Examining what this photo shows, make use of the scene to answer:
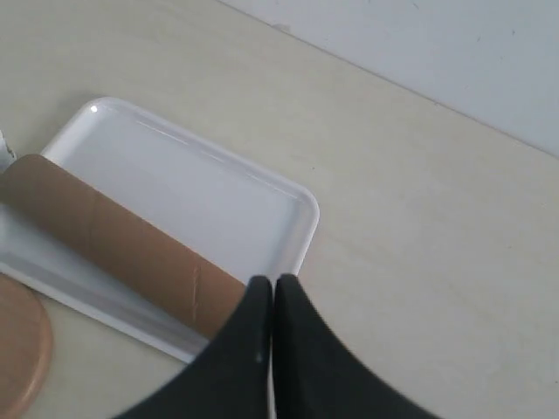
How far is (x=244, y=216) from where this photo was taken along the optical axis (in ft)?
1.417

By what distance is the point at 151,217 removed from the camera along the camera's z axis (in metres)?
0.412

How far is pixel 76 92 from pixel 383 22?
351mm

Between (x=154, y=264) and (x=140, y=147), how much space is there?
0.154m

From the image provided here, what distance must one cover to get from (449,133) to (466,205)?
10.1 cm

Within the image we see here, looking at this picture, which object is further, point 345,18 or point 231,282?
point 345,18

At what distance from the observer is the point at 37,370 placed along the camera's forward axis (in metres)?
0.323

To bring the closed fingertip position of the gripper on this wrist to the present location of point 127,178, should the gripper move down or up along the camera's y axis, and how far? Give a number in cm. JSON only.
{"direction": "up", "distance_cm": 4.5}

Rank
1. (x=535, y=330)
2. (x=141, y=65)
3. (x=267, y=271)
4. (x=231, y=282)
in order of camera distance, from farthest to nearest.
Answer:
1. (x=141, y=65)
2. (x=535, y=330)
3. (x=267, y=271)
4. (x=231, y=282)

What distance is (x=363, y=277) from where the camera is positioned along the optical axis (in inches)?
16.98

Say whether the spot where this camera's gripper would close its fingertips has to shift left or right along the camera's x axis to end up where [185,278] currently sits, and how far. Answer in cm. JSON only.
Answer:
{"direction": "left", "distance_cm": 7.1}

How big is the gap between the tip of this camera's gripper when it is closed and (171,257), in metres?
0.237

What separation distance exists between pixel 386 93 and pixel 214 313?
0.371 meters

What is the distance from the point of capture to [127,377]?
348 mm

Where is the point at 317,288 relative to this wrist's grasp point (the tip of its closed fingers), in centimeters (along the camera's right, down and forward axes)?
(3.9, 6.2, 29.5)

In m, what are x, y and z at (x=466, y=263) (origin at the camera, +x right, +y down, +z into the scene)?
(0.202, 0.077, 0.464)

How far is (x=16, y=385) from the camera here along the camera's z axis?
314mm

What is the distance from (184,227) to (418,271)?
0.795 ft

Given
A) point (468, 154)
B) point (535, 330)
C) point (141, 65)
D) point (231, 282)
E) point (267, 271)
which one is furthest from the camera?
point (468, 154)

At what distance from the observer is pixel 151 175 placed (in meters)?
0.432

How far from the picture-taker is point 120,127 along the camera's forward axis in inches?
17.71

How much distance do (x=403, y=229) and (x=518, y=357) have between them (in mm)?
162

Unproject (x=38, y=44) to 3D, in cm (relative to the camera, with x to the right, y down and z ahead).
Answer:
(-26.6, -16.3, 48.3)

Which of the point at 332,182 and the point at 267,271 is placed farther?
the point at 332,182

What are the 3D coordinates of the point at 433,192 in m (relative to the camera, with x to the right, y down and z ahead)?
(0.180, 0.001, 0.499)

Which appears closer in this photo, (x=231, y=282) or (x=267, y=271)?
(x=231, y=282)

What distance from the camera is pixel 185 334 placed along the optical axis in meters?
0.368
